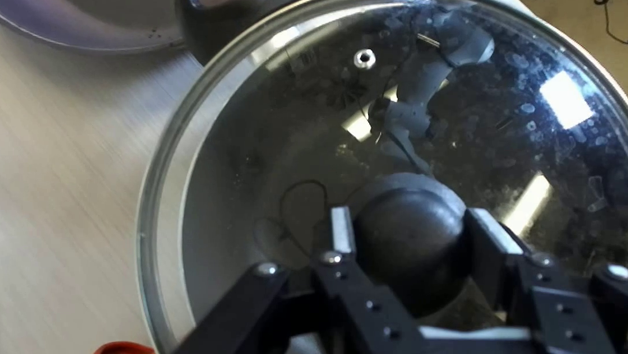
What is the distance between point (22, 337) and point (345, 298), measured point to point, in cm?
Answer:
~35 centimetres
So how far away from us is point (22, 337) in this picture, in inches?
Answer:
~13 inches
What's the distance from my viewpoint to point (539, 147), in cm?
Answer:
~20 centimetres
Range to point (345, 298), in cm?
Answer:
~10 centimetres
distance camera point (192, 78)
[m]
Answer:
~0.34 metres
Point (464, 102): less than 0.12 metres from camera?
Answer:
no
